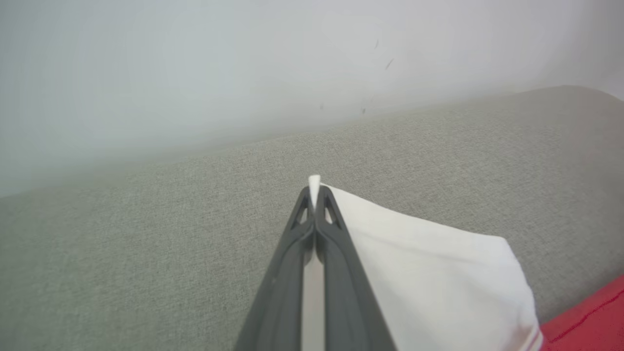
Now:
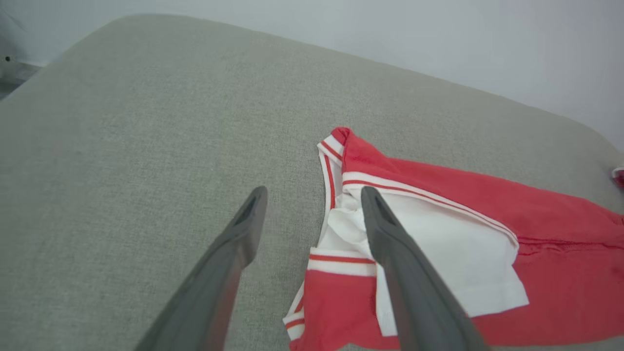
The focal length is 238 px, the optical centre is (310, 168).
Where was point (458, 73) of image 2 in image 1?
[417, 82]
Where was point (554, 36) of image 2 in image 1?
out of view
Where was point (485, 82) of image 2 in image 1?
[453, 79]
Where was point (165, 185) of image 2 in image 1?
out of view
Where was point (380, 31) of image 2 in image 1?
[291, 77]
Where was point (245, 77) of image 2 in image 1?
out of view
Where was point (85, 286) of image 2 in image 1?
out of view
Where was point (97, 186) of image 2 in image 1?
out of view
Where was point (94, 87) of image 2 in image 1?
out of view
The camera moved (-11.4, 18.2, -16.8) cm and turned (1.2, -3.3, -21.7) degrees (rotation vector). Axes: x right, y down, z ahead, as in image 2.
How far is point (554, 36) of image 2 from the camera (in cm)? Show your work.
Same point in image 1: out of view, so can't triangulate
Depth ≈ 51.4 cm
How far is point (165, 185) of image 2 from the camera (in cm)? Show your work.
Same point in image 1: out of view, so can't triangulate
Depth ≈ 18.1 cm
